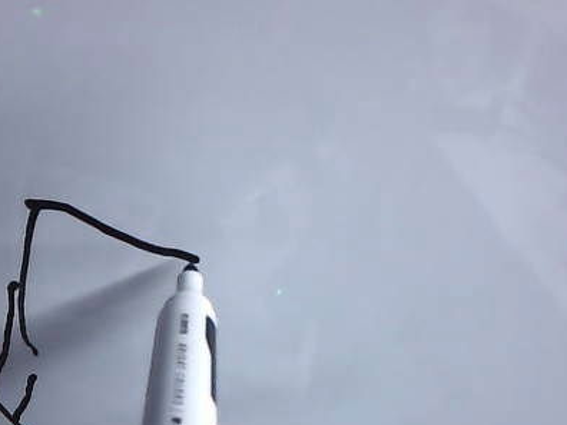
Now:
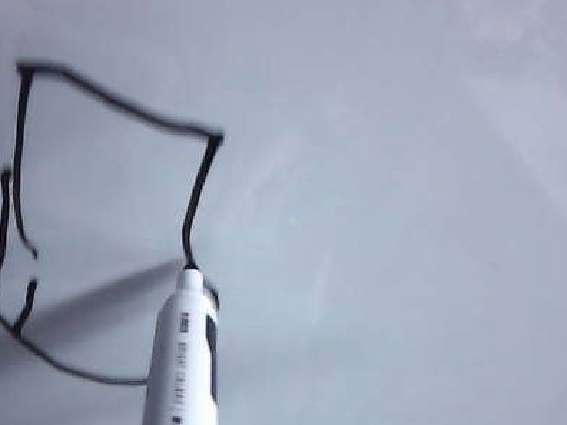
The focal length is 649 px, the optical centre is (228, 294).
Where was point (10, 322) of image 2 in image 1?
[10, 410]
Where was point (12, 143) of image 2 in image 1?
[18, 261]
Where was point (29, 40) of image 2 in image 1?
[38, 179]
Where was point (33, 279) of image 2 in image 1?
[33, 372]
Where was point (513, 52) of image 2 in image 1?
[441, 196]
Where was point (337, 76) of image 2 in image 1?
[296, 212]
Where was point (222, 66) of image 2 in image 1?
[200, 202]
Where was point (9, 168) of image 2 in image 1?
[15, 280]
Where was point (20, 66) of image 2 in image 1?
[28, 201]
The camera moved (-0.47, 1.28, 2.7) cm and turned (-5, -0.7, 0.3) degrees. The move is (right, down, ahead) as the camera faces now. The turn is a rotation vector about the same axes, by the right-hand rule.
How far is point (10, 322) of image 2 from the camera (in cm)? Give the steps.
Match in image 1: (10, 410)
Lens distortion: small
With the camera's turn undone = (10, 410) rotated by (5, 0.7, -0.3) degrees = (22, 353)
Shift in y = 353 - 322 = 31 px
Pixels from centre = 353 - 294 = 59 px
Depth = (focal length * move down - pixels from centre * move ahead) / shift = (649 * 1.28 - 59 * 2.7) / 31 = (830.72 - 159.3) / 31 = 671.42 / 31 = 21.7 cm
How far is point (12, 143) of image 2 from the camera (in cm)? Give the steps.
Match in image 1: (18, 261)
Lens distortion: small
With the camera's turn undone = (18, 261) rotated by (5, 0.7, -0.3) degrees = (25, 205)
Shift in y = 205 - 143 = 62 px
Pixels from centre = 205 - 294 = -89 px
Depth = (focal length * move down - pixels from centre * move ahead) / shift = (649 * 1.28 - (-89) * 2.7) / 62 = (830.72 - (-240.3)) / 62 = 1071.02 / 62 = 17.3 cm
